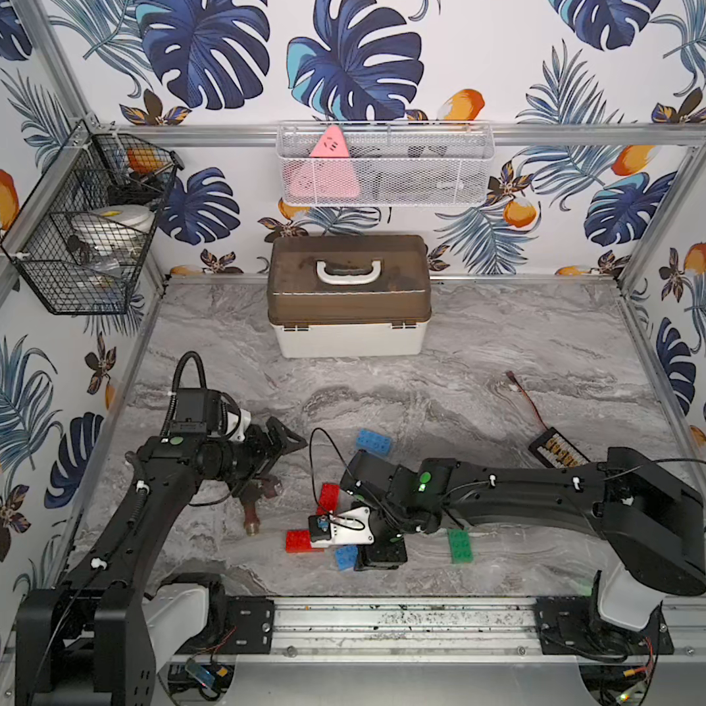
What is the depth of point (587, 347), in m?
1.112
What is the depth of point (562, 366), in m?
1.080
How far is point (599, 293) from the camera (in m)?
1.216
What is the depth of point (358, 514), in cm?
73.0
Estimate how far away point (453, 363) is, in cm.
108.3
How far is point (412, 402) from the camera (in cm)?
101.9
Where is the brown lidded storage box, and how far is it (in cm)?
(376, 301), 95.8 cm
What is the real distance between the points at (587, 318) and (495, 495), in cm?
77.1
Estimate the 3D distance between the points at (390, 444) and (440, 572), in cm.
23.7
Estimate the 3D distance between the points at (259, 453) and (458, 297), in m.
0.668
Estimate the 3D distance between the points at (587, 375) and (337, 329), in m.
0.552
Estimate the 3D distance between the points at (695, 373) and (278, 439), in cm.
86.0
